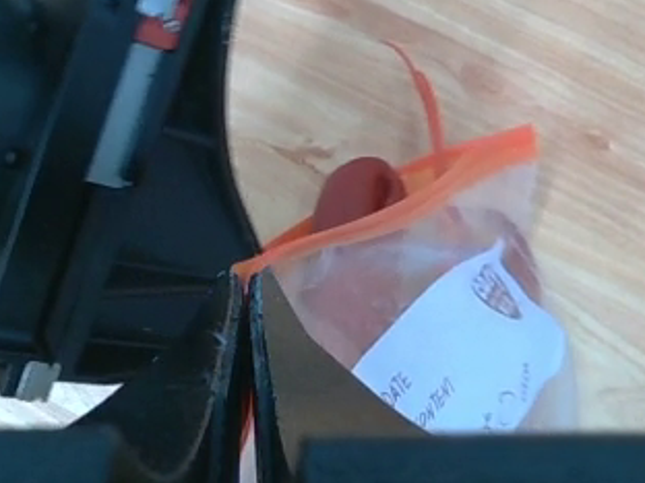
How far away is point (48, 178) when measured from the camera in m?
0.145

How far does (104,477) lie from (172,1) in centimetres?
12.3

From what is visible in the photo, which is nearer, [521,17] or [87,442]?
[87,442]

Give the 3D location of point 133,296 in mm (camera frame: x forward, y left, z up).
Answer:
(183, 44, -13)

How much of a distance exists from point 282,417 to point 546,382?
9.05 inches

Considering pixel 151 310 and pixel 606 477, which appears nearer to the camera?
pixel 606 477

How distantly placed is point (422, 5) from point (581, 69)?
0.067 meters

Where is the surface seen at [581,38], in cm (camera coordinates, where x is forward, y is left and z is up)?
(32.1, -10.2, 8.1)

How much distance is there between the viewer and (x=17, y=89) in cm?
14.5

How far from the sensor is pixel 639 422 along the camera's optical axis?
0.986 ft

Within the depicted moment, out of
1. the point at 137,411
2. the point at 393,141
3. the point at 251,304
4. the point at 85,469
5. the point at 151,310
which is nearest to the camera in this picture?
the point at 85,469

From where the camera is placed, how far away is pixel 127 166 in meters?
0.154

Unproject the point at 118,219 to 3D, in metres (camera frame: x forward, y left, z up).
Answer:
(0.159, 0.041, 0.004)

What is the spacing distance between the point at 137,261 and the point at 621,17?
230 mm

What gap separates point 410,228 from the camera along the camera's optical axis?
0.284 metres

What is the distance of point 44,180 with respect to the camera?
0.145m

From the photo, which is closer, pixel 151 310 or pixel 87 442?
pixel 87 442

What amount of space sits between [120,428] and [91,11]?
85mm

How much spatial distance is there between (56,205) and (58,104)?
0.065 feet

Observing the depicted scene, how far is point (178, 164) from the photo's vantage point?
181 millimetres

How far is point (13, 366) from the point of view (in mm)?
152

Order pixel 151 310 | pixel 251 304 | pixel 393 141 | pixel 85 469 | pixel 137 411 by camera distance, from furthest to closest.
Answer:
pixel 393 141, pixel 151 310, pixel 251 304, pixel 137 411, pixel 85 469

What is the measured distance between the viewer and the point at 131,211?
0.523 ft
